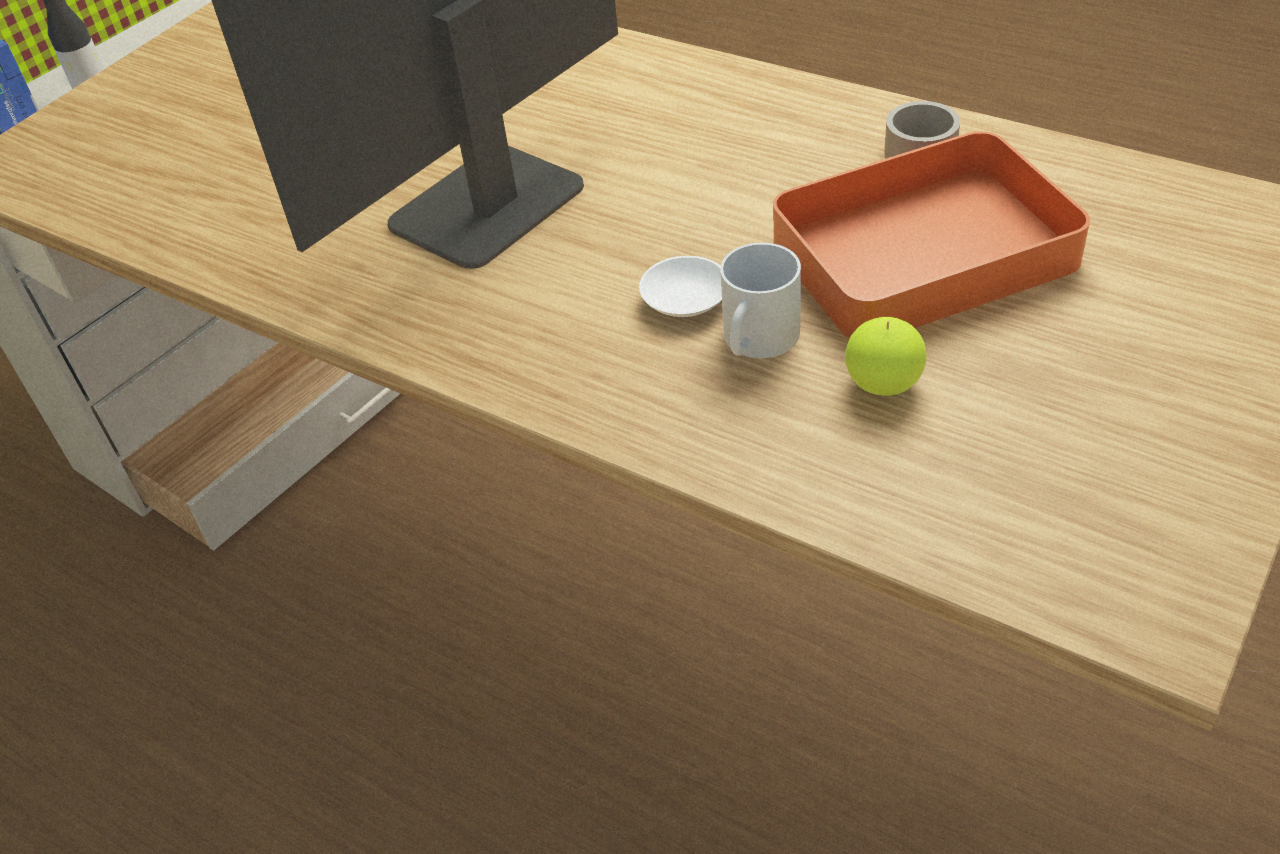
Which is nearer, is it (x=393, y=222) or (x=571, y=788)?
(x=393, y=222)

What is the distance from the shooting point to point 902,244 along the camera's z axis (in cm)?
152.4

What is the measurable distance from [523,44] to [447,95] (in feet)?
0.44

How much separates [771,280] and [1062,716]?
1025 mm

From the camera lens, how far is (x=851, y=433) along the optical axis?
4.336 feet

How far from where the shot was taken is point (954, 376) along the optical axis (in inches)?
53.82

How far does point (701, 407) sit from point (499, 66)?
516mm

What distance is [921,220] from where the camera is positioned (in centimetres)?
155.3

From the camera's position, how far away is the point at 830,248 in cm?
153.0

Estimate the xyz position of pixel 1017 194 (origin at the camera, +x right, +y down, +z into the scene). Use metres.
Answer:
(0.460, -0.283, 1.564)

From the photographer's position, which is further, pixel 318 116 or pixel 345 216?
pixel 345 216

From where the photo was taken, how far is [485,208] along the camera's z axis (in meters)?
1.61

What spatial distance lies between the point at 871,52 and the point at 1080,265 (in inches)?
86.73

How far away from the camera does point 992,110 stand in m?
3.26

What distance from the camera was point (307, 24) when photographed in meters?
1.31

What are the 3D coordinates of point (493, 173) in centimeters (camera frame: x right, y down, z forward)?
(-18.1, -31.4, 159.0)

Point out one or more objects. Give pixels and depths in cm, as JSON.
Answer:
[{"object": "bowl", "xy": [682, 286], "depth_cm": 150.3}]

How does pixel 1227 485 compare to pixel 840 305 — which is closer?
pixel 1227 485
